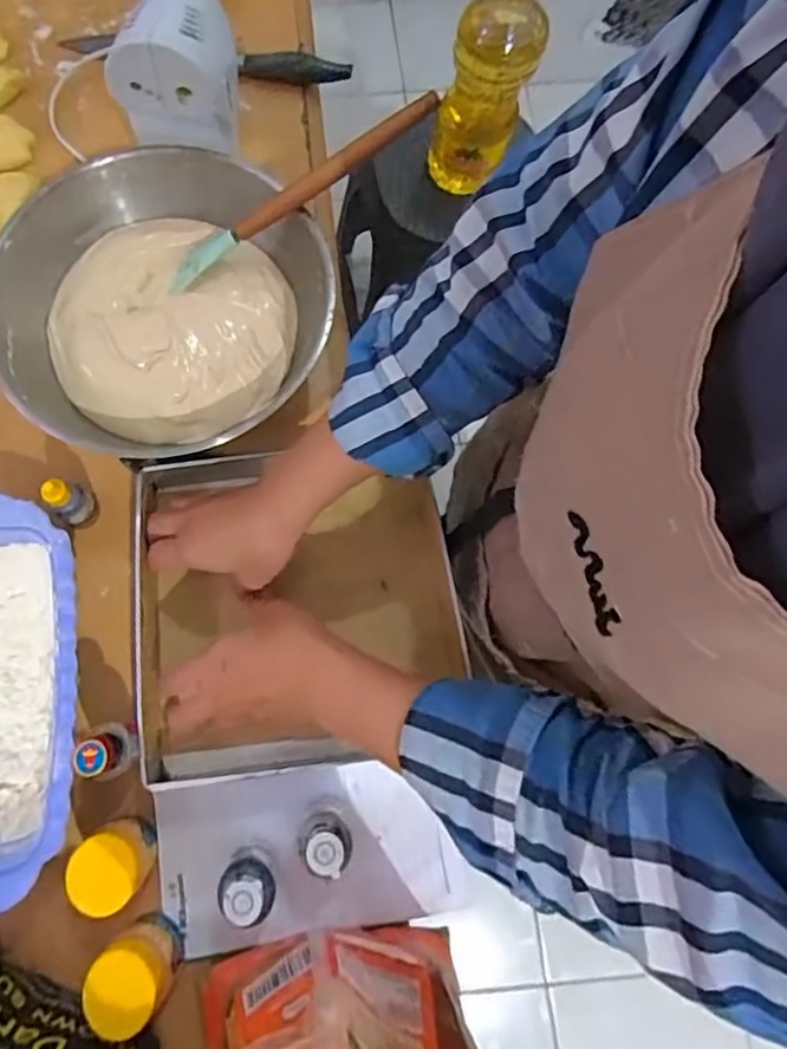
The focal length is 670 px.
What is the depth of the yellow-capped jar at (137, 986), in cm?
42.2
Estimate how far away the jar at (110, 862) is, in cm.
44.5
